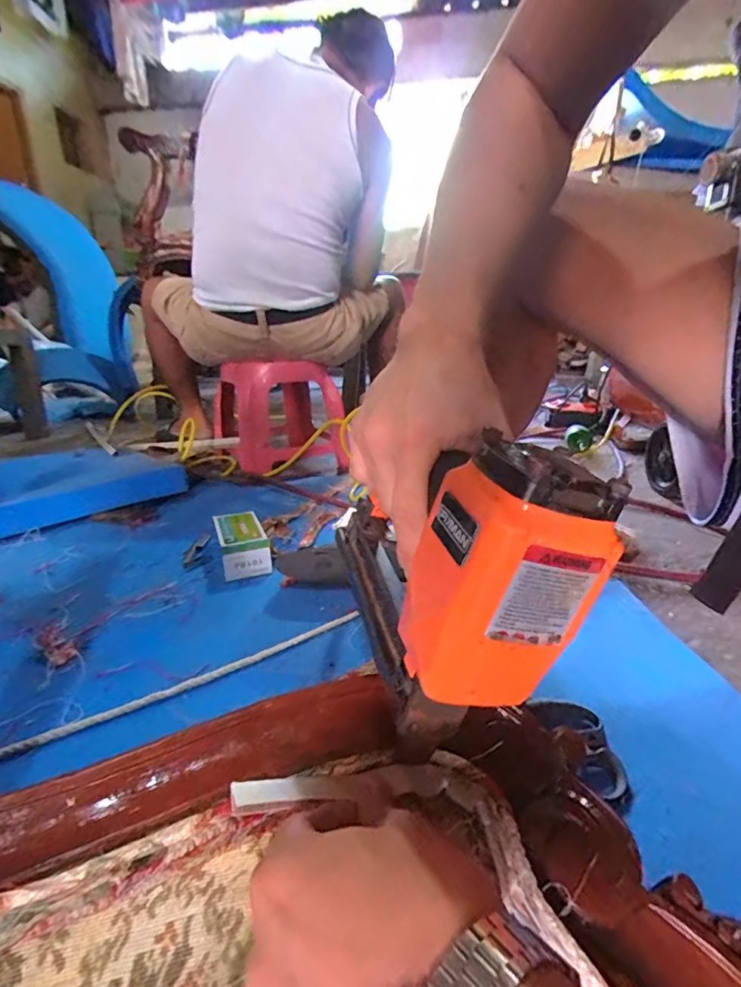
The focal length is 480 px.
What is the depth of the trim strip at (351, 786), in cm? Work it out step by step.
Edge pixels: (231, 799), (446, 778)
Actual span ≈ 10.4 cm
Apparent span = √((446 - 231)² + (799 - 778)²) = 216 px
Distance from the camera = focal length × actual span / apparent span = 480 × 10.4 / 216 = 23.1 cm
